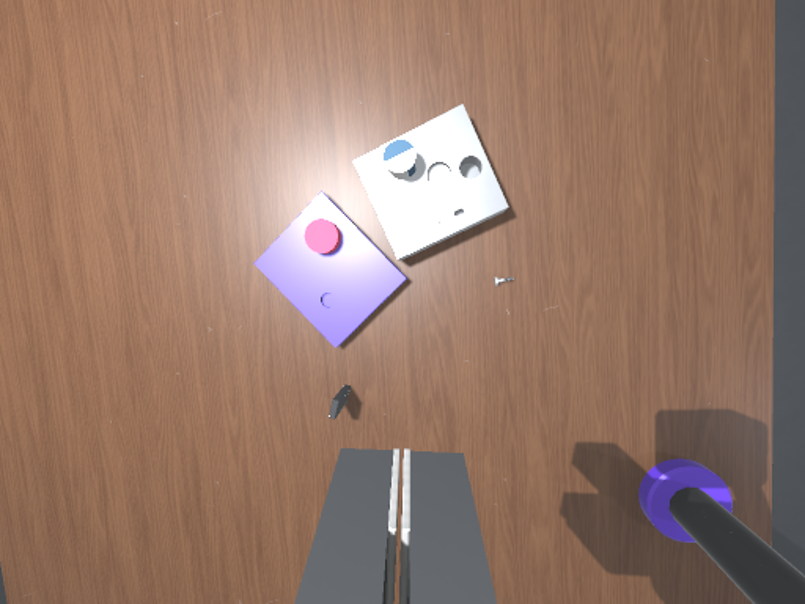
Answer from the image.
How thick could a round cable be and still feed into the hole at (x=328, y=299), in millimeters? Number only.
18
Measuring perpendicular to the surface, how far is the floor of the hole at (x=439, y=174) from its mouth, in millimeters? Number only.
9
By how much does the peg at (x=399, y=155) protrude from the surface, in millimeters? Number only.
28
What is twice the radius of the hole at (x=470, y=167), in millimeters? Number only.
24
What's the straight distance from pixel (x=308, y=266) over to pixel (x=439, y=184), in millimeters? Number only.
177
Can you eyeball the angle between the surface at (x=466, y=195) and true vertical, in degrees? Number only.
90
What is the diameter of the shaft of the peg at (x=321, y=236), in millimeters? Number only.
39
